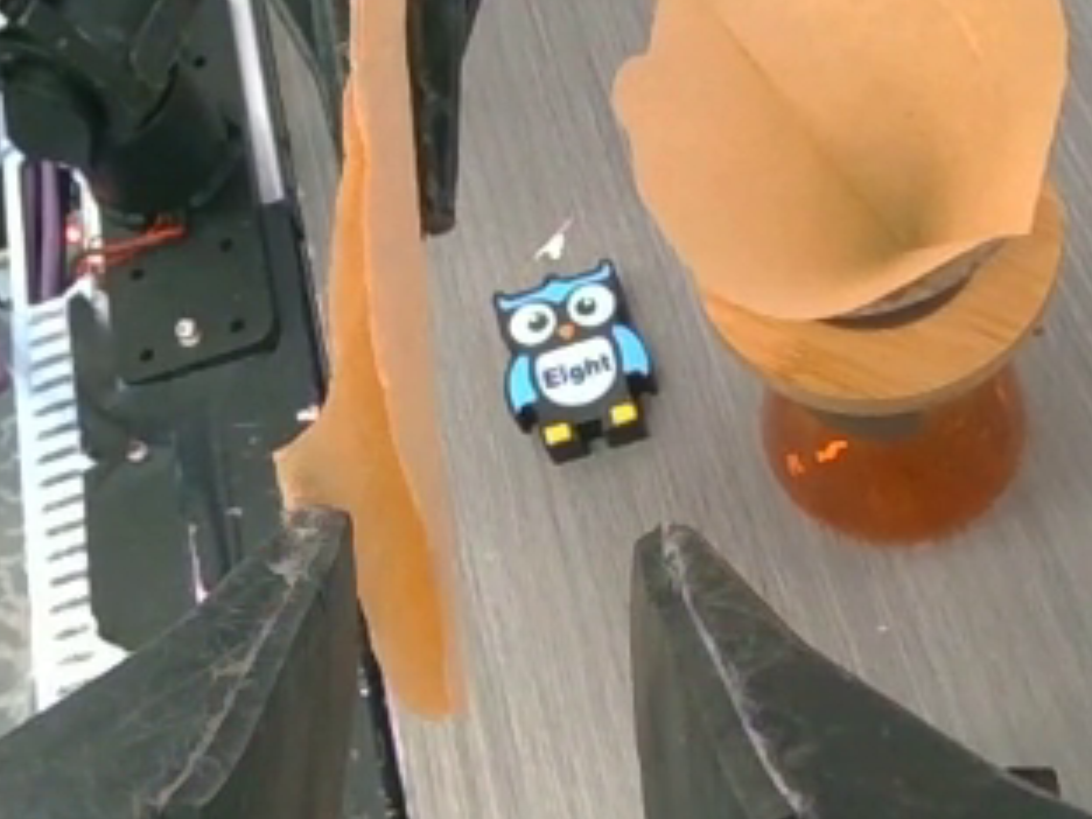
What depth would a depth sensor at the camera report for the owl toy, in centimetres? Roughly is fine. About 56 centimeters from the camera.
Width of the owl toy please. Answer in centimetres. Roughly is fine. About 5 centimeters.
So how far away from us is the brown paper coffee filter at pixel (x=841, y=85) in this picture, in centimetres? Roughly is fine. 40 centimeters from the camera.
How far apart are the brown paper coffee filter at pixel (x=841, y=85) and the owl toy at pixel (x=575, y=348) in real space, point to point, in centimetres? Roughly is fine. I get 19 centimeters.
